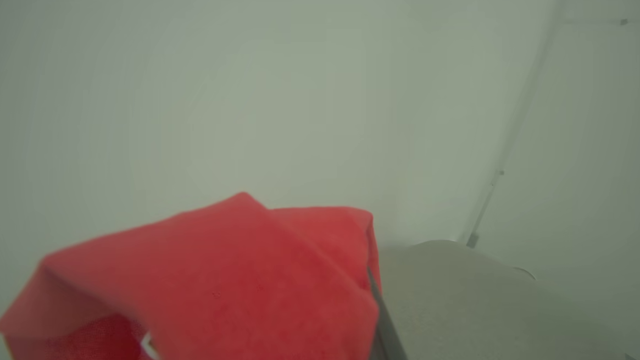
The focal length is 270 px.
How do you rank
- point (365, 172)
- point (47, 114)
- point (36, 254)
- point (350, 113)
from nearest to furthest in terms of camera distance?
point (47, 114), point (36, 254), point (350, 113), point (365, 172)

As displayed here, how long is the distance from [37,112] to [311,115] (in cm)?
36.9

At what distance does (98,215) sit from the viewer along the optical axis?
390mm

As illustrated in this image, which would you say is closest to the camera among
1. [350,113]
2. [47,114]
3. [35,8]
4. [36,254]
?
[35,8]

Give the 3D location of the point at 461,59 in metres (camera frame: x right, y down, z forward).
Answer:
(0.312, -0.267, 0.608)

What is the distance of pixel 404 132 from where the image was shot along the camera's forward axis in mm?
628

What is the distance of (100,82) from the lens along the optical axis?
1.112 ft

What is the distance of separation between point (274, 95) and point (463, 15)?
42.5 centimetres

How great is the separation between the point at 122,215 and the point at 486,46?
2.649 feet

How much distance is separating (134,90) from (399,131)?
0.490 meters

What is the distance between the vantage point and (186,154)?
0.428m

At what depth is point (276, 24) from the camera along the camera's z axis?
0.417 meters

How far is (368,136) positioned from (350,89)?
109 mm

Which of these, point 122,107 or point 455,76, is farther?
point 455,76

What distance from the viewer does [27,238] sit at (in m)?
0.350

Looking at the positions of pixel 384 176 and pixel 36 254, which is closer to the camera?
pixel 36 254

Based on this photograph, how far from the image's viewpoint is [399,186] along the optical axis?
2.320 ft

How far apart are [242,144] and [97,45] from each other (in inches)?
8.53

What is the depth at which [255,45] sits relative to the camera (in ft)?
1.362

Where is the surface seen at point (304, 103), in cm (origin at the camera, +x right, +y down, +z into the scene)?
(-2.9, -13.4, 48.7)

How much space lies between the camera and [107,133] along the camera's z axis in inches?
14.27

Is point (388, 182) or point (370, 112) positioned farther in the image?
point (388, 182)

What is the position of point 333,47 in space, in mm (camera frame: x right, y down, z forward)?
(21, -221, 470)
